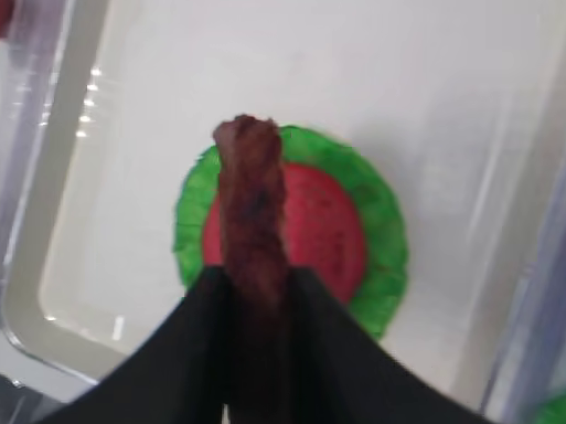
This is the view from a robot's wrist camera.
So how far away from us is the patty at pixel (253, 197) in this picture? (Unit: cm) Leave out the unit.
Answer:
11.2
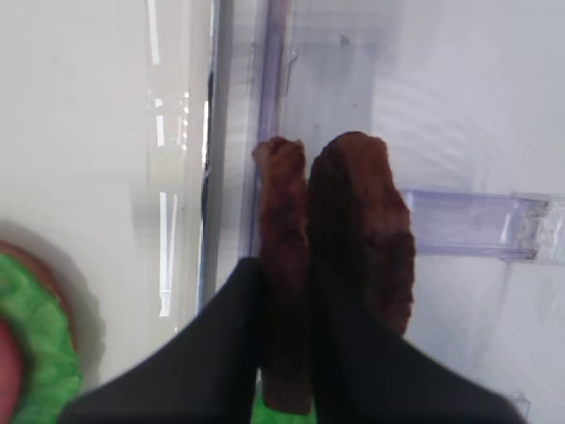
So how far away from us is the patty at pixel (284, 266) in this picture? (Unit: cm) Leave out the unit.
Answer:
10.8
